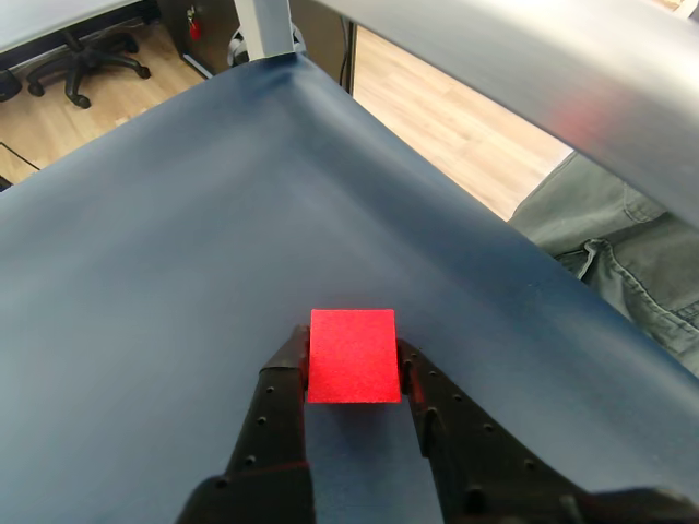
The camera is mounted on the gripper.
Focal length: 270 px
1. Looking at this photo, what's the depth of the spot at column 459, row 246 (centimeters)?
16.9cm
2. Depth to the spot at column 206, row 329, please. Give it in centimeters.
14.5cm
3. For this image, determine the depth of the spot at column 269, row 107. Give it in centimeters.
20.9cm
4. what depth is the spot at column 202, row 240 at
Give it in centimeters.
16.4cm
